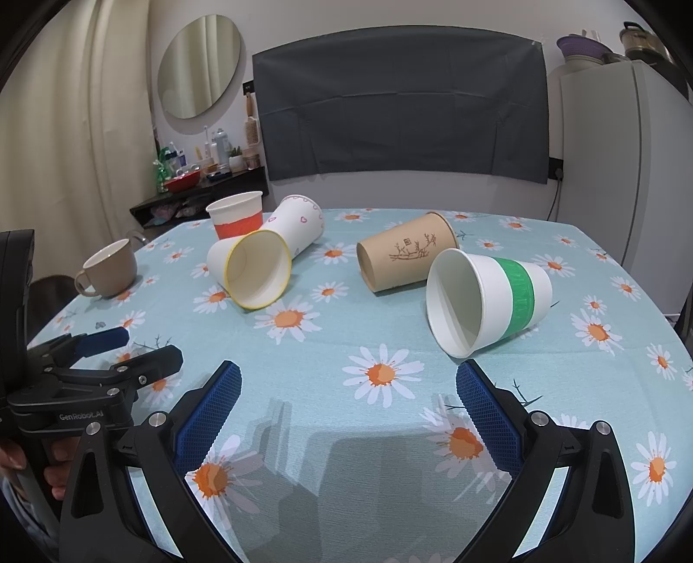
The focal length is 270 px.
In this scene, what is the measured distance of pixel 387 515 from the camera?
95mm

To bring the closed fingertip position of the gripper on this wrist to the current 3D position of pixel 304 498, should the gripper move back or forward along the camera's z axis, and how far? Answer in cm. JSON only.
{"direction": "back", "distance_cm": 2.2}

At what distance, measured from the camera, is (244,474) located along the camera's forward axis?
0.118m

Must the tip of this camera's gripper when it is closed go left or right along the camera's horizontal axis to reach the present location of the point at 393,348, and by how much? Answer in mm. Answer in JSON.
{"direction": "right", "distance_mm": 36}

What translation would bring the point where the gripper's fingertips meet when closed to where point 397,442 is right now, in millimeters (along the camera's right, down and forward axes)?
(29, 52, 3)

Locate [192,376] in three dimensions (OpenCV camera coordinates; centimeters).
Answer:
(-12.5, 7.2, 18.3)

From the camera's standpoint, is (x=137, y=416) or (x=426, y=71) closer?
(x=137, y=416)

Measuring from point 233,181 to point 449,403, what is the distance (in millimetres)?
1006

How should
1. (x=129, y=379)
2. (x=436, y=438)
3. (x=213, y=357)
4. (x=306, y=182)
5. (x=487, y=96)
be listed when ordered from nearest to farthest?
(x=129, y=379), (x=436, y=438), (x=213, y=357), (x=487, y=96), (x=306, y=182)

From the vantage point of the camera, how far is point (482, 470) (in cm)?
10.6

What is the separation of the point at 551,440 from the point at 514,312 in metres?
0.120

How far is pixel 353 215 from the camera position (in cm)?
49.1

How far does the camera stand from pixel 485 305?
0.142 meters

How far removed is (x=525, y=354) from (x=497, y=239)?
24.3cm

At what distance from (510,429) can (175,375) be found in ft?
0.762

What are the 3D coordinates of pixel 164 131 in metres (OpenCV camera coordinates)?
(-0.982, -0.854, 1.013)

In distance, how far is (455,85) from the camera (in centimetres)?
68.3

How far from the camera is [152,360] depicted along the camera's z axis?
125 mm

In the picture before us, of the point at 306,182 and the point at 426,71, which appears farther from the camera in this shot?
the point at 306,182

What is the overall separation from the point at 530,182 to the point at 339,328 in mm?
1015

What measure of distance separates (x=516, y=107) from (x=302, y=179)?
914 millimetres

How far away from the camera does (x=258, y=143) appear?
3.258 ft

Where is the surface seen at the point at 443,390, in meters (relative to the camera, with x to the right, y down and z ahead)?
(0.065, 0.068, 0.159)

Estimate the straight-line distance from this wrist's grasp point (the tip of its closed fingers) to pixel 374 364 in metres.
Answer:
0.064

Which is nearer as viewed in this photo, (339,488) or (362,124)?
(339,488)

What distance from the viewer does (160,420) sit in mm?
62

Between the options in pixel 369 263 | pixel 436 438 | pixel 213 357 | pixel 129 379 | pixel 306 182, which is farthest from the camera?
pixel 306 182
